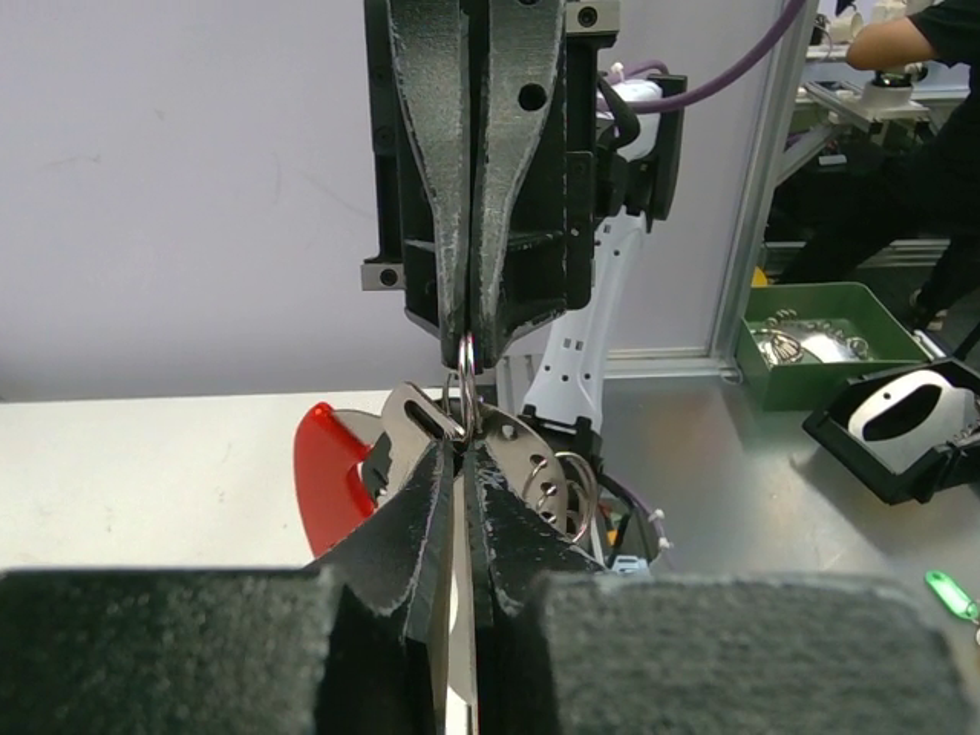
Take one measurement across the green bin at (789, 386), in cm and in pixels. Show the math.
Physical size: about 20.4 cm
Opposite edges: (736, 350), (914, 342)
Size in pixels = sqrt((914 - 736)^2 + (350 - 342)^2) = 178 px
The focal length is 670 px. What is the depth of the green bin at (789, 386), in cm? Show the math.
Depth = focal length * physical size / size in pixels = 670 * 20.4 / 178 = 76.8 cm
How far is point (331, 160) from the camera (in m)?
0.726
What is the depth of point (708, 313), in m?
0.837
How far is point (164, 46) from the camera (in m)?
0.660
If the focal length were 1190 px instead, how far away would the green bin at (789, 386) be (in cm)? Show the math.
Depth = focal length * physical size / size in pixels = 1190 * 20.4 / 178 = 136.4 cm
